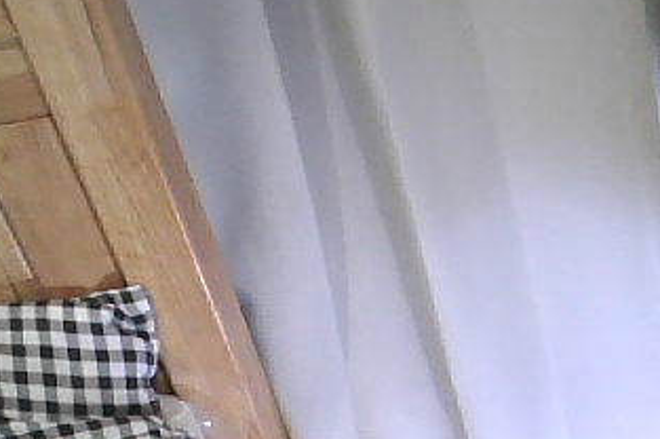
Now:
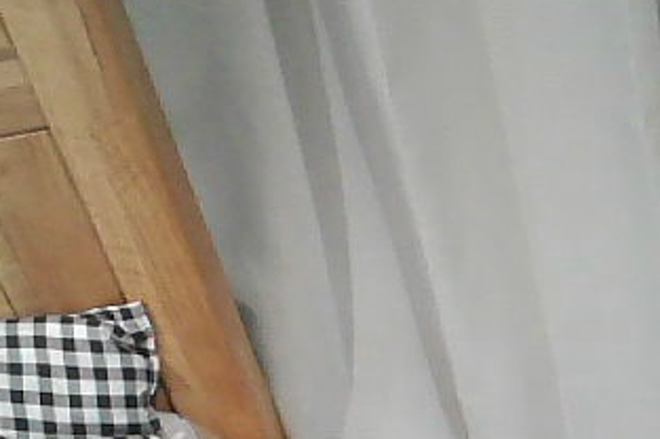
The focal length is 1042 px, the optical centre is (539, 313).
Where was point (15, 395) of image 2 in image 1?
[19, 376]
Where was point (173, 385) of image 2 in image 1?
[173, 367]
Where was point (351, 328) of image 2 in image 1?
[346, 313]
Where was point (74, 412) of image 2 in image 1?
[76, 393]
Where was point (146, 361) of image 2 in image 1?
[146, 344]
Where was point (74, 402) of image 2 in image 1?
[76, 382]
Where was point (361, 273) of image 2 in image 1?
[356, 259]
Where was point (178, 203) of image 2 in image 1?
[177, 189]
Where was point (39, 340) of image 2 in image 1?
[41, 323]
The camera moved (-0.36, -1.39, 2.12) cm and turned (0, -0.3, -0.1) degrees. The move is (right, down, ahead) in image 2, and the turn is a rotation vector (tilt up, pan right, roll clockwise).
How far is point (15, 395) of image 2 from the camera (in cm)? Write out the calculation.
Match in image 1: (19, 376)
Lens distortion: small
With the camera's turn undone = (19, 376) rotated by (0, 0.3, 0.1) degrees = (26, 375)
Shift in y = 375 - 395 = -20 px
Pixels from centre = 375 - 313 = 62 px
Depth = (focal length × move down - pixels from centre × move ahead) / shift = (1042 × (-1.39) - 62 × 2.12) / (-20) = (-1448.38 - 131.44) / (-20) = -1579.82 / (-20) = 79.0 cm
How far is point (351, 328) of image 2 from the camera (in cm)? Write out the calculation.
Match in image 1: (346, 313)
Lens distortion: small
With the camera's turn undone = (346, 313) rotated by (0, 0.3, 0.1) degrees = (352, 313)
Shift in y = 313 - 328 = -15 px
Pixels from centre = 313 - 313 = 0 px
Depth = (focal length × move down - pixels from centre × move ahead) / shift = (1042 × (-1.39) - 0 × 2.12) / (-15) = (-1448.38 - 0) / (-15) = -1448.38 / (-15) = 96.6 cm
